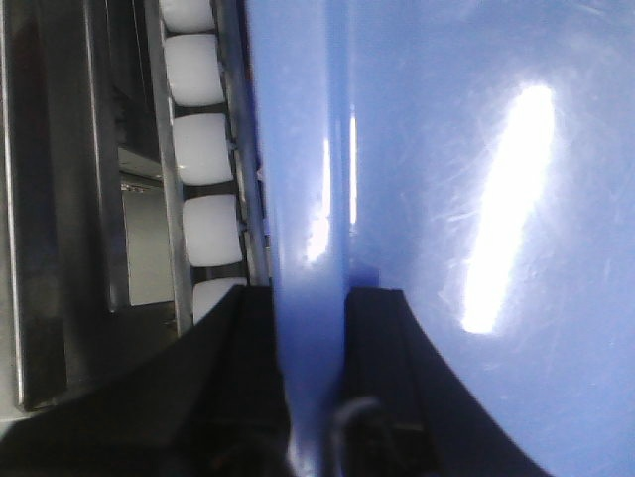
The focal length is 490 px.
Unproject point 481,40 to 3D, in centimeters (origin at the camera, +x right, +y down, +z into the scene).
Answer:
(4.7, -4.7, 13.1)

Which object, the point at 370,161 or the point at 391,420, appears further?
the point at 370,161

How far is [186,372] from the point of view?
0.078 metres

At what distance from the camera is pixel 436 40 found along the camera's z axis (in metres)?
0.131

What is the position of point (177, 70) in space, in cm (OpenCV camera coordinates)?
(-5.7, -6.5, 21.7)

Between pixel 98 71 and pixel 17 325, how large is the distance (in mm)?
128

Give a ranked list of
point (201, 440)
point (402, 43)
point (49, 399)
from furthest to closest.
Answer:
point (49, 399)
point (402, 43)
point (201, 440)

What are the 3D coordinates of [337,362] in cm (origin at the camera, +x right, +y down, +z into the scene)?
(0.6, 2.8, 9.5)

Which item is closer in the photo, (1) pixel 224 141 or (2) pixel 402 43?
(2) pixel 402 43

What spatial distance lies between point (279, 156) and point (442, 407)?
0.159 ft

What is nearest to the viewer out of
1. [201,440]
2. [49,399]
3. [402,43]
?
[201,440]

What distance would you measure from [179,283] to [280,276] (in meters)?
0.140

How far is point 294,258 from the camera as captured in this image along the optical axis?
0.090 m

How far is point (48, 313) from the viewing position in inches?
8.30

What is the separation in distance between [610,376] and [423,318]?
0.061m

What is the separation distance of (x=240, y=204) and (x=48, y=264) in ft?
0.281

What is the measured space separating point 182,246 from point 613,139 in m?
0.164

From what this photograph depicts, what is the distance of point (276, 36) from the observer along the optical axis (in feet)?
0.272

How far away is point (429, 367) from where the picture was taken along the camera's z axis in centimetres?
8.3

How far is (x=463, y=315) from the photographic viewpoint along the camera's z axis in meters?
0.142

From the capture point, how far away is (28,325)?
7.95 inches

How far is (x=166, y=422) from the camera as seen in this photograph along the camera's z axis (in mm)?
62

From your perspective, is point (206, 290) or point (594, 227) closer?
point (594, 227)
